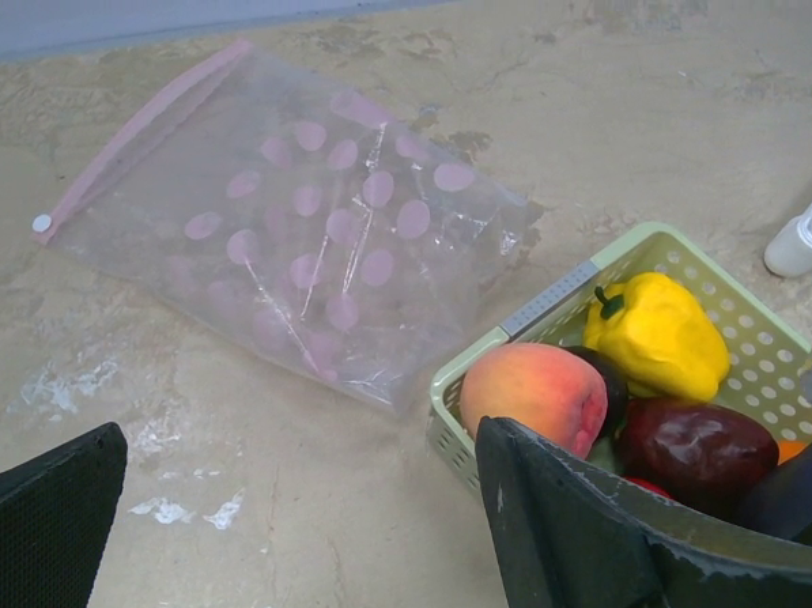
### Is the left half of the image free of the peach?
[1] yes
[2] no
[1]

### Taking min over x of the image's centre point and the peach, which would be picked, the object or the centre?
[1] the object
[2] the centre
[2]

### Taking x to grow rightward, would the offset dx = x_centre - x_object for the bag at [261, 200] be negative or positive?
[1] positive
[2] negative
[1]

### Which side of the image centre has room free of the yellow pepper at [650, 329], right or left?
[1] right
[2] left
[2]

